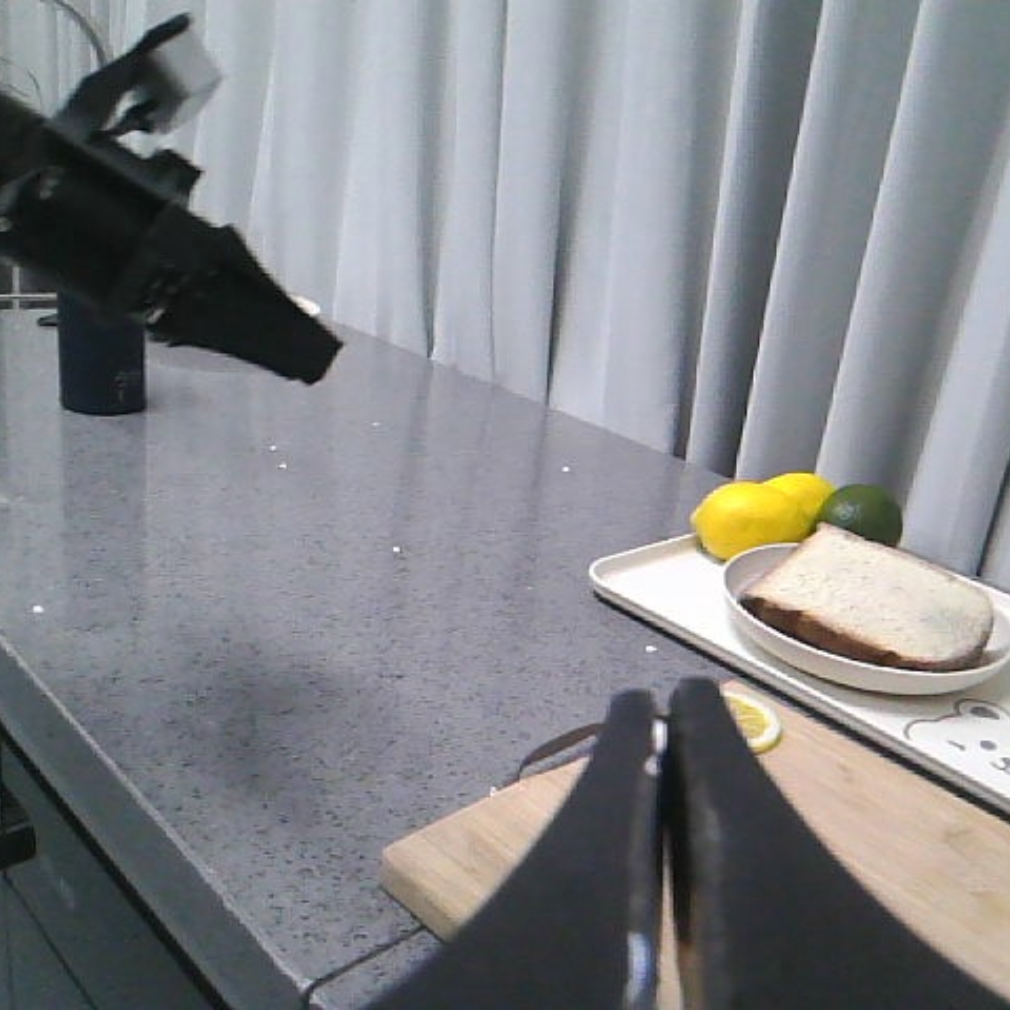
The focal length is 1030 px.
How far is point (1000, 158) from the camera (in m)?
0.839
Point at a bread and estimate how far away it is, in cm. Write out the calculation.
Position in the image: (857, 598)
Opposite edges: (773, 568), (983, 644)
Span in pixels = √((983 - 773)² + (644 - 568)²) = 223 px
Real span ≈ 13.6 cm
Depth = focal length × real span / span in pixels = 1030 × 13.6 / 223 = 62.8 cm
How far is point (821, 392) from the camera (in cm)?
100.0
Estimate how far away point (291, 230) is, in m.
1.507
